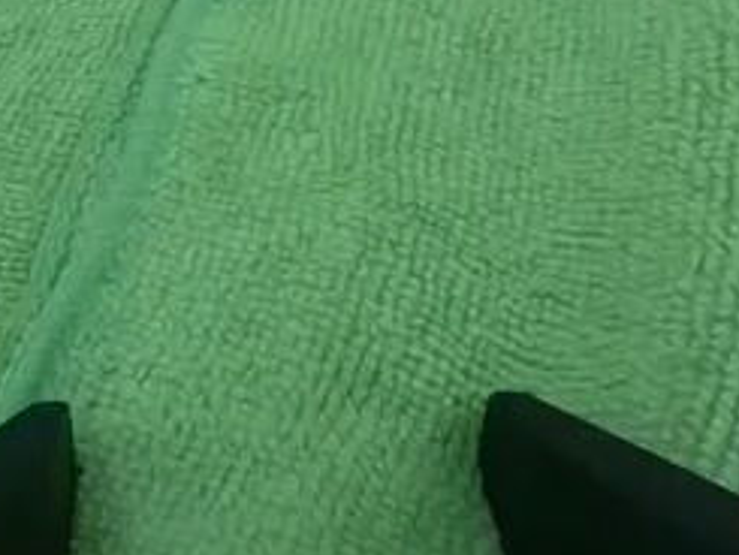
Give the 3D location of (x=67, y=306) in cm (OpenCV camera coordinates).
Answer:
(-3.9, 0.4, 12.2)

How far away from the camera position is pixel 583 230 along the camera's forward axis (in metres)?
0.133

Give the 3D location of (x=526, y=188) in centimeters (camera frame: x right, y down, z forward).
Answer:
(2.0, -1.2, 13.6)

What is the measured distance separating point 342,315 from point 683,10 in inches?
2.86

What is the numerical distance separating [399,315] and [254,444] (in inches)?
0.98

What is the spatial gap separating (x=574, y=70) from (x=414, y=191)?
3.2cm

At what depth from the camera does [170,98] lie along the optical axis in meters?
0.141

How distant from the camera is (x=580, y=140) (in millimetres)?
140

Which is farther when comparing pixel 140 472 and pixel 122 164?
pixel 122 164

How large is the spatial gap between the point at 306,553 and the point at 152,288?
0.128ft

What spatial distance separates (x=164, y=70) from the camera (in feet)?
0.473

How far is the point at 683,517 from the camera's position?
8.0cm

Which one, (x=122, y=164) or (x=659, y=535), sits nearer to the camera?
(x=659, y=535)

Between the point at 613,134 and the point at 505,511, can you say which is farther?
the point at 613,134

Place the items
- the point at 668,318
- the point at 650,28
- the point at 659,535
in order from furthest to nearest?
the point at 650,28 → the point at 668,318 → the point at 659,535

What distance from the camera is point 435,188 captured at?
0.135 meters

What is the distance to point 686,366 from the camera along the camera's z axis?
12.3 centimetres

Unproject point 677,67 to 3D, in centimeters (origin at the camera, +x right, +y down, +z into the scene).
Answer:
(4.2, -3.0, 14.8)

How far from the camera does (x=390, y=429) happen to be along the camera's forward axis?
4.57 inches

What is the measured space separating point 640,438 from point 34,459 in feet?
0.224

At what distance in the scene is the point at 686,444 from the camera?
117 mm

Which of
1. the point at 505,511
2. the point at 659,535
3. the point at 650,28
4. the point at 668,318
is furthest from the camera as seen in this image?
the point at 650,28

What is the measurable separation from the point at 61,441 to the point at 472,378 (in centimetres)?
5.0
